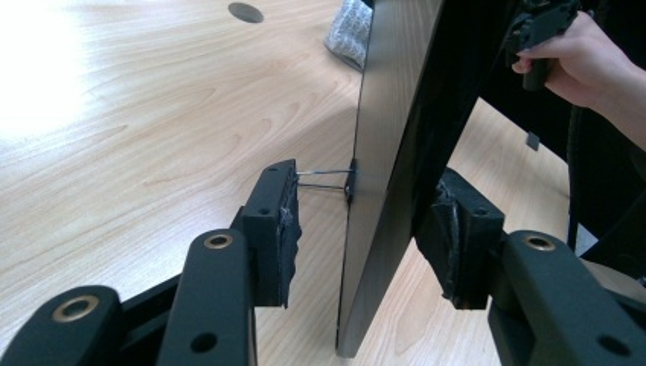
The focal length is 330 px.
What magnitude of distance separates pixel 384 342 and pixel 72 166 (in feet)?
0.869

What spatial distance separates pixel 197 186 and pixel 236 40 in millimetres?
227

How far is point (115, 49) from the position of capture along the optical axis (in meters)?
0.324

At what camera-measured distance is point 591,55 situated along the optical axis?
352 mm

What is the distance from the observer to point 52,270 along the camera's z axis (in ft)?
0.651

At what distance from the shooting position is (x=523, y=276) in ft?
0.207

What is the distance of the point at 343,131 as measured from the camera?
377mm

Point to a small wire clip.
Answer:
(325, 179)

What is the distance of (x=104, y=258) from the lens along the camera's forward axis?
0.213m

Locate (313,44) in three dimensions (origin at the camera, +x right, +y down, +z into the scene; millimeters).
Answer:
(-14, -196, 468)

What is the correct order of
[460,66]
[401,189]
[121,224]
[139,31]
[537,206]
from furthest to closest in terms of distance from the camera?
[537,206], [139,31], [121,224], [401,189], [460,66]

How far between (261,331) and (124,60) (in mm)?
284

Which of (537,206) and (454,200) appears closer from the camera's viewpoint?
(454,200)

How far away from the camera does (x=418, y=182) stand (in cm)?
8.7

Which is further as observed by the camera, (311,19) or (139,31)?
(311,19)

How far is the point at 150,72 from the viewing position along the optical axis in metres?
0.322

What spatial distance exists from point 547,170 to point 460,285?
1.739 ft

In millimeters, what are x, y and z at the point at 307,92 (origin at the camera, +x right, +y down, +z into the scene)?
(-19, -109, 398)
